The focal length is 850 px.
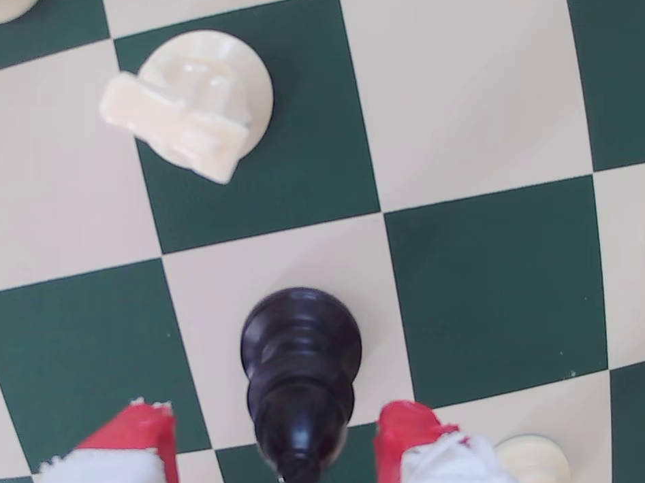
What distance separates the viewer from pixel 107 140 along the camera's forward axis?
0.440 feet

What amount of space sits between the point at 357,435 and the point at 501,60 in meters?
0.071

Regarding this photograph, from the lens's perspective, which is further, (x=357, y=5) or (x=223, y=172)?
(x=357, y=5)

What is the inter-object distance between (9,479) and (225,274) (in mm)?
62

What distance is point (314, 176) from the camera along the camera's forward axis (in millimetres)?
137

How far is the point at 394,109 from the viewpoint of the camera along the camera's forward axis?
13.4cm

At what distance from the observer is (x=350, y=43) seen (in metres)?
0.131

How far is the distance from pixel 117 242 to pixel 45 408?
3.6cm

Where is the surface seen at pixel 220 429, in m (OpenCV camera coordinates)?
(-0.018, 0.034, 0.148)

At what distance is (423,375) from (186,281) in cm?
4.4

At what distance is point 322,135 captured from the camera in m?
0.135

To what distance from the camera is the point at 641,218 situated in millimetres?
140

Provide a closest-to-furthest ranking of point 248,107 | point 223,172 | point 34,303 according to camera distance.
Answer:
point 223,172 → point 248,107 → point 34,303

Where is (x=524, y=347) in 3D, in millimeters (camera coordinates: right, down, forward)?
(36, 19, 145)

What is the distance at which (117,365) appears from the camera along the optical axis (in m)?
0.144

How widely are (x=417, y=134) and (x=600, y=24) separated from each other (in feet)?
0.123

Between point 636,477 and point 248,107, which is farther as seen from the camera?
point 636,477

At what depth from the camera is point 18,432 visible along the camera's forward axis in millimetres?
147

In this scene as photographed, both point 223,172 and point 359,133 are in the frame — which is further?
point 359,133

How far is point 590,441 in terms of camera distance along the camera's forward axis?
0.495 ft

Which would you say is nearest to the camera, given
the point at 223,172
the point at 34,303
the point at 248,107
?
the point at 223,172

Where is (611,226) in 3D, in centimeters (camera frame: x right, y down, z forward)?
(5.1, -0.3, 14.0)
